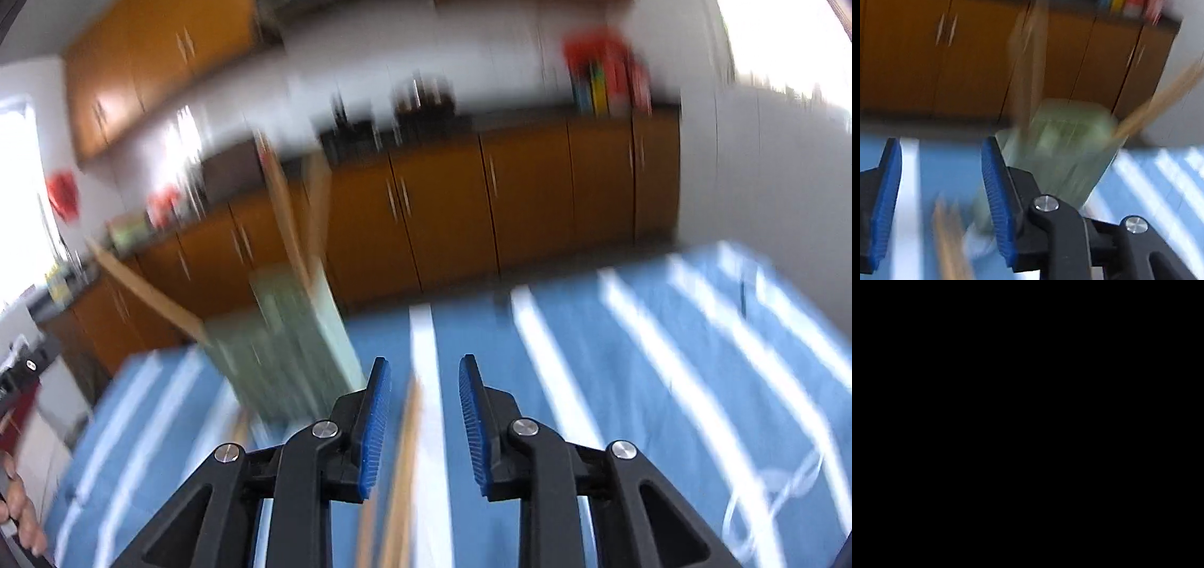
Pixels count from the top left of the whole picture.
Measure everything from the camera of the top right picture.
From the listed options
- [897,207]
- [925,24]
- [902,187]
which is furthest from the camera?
[925,24]

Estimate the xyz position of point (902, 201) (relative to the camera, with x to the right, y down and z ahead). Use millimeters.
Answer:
(-150, 79, 338)

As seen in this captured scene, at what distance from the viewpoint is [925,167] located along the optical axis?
1.318 feet

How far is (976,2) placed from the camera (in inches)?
48.95

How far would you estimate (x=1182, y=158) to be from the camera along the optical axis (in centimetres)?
68.2

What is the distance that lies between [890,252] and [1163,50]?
2.058 meters

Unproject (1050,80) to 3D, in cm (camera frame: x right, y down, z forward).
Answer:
(10.5, -32.0, 165.9)

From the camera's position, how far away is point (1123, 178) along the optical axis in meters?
0.537

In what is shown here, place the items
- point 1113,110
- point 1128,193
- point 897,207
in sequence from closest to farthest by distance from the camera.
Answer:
point 897,207, point 1128,193, point 1113,110

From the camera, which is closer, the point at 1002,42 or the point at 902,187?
the point at 902,187

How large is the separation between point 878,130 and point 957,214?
1.217 meters

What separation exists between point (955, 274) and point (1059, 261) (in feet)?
0.835

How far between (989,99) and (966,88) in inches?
5.88

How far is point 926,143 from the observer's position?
1.428 meters

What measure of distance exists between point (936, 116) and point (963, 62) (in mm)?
333

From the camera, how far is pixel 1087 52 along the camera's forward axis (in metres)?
1.655

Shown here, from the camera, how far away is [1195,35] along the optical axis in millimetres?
1745

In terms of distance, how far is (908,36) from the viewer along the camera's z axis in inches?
47.61

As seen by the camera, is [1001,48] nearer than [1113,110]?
Yes

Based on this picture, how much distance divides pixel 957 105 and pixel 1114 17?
100.3 centimetres

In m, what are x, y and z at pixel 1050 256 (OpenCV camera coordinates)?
(0.006, 0.029, 0.073)

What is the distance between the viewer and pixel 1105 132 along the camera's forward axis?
1.113 ft
